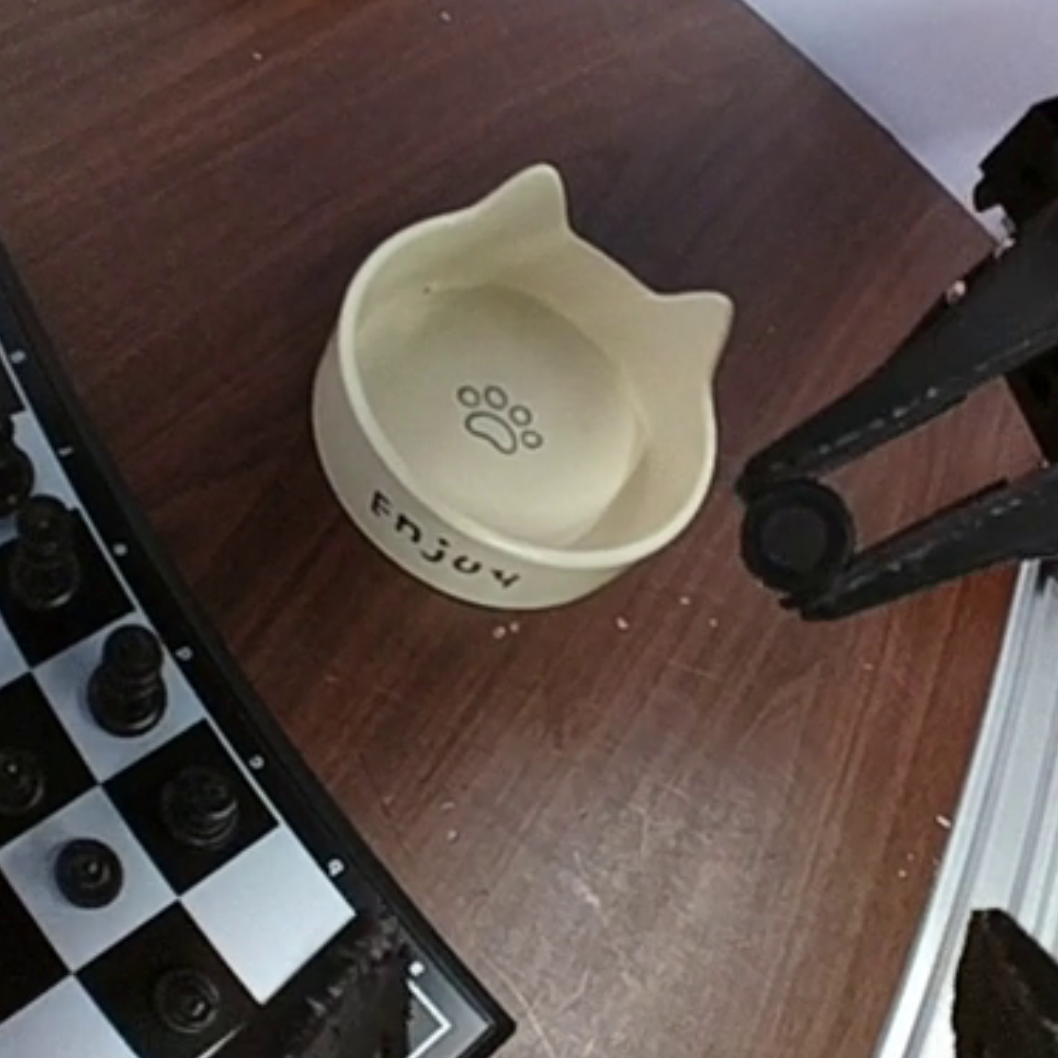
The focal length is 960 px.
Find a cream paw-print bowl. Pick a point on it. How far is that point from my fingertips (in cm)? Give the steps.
Where the fingertips would meet: pixel (685, 961), depth ≈ 9.3 cm
Cream paw-print bowl: pixel (514, 398), depth ≈ 31.3 cm
Forward = object depth - fingertip depth = 31.3 - 9.3 = 22.0 cm
Right of the fingertips ≈ -5.4 cm
Down from the fingertips ≈ -7.6 cm
Straight-line distance = √(forward² + right² + down²) = √(22.0² + (-5.4)² + (-7.6)²) = 23.9 cm
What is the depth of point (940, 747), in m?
0.359
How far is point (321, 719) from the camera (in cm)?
23.8
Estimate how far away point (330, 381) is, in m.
0.256
